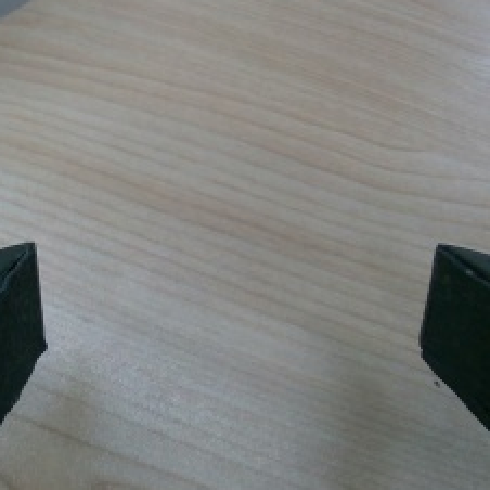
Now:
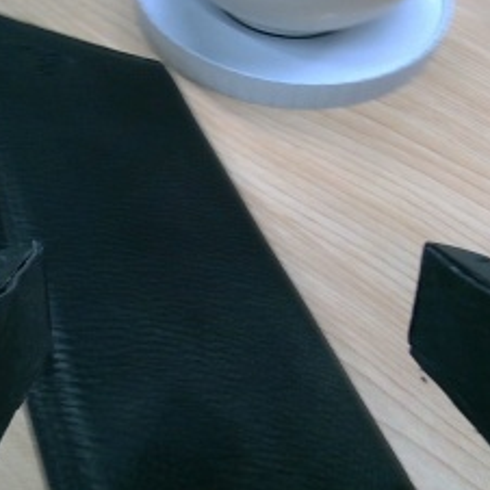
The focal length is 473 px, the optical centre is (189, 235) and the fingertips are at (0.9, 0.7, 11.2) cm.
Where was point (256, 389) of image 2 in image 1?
out of view
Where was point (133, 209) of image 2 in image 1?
out of view
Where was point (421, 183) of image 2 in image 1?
[49, 97]
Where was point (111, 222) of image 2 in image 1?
out of view
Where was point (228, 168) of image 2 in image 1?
out of view
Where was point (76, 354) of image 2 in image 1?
out of view
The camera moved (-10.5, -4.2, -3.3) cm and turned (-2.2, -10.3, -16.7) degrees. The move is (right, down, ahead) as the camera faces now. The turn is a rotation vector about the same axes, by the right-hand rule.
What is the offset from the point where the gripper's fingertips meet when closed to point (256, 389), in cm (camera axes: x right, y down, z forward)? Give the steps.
Same point in image 1: out of view, so can't triangulate
Depth by eye ≈ 13.2 cm
Right of the camera = (x - centre x) · depth / focal length = (256 - 189) · 13.2 / 473 = 1.9 cm
Down from the camera = (y - centre y) · depth / focal length = (389 - 235) · 13.2 / 473 = 4.3 cm
From the fingertips = (right, down, depth) - fingertips = (1.9, 4.3, 13.2) - (0.9, 0.7, 11.2) = (1.0, 3.6, 2.0) cm
Between the fingers? no
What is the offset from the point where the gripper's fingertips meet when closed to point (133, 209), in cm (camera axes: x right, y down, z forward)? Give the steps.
Same point in image 1: out of view, so can't triangulate
Depth by eye ≈ 15.4 cm
Right of the camera = (x - centre x) · depth / focal length = (133 - 189) · 15.4 / 473 = -1.8 cm
Down from the camera = (y - centre y) · depth / focal length = (209 - 235) · 15.4 / 473 = -0.8 cm
From the fingertips = (right, down, depth) - fingertips = (-1.8, -0.8, 15.4) - (0.9, 0.7, 11.2) = (-2.7, -1.5, 4.2) cm
Between the fingers? no
